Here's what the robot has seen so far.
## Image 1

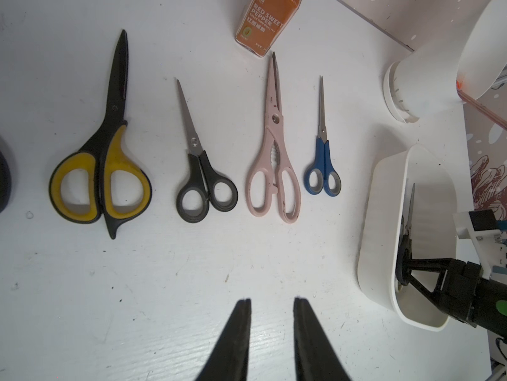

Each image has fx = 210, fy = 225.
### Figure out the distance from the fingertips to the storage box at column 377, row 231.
~10.4 in.

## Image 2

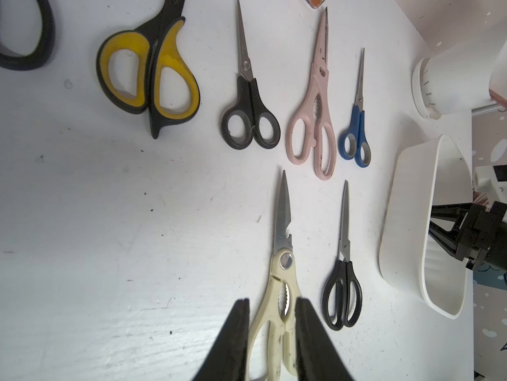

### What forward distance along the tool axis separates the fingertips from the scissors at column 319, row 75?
~8.9 in.

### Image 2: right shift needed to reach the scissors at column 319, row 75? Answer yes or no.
Yes.

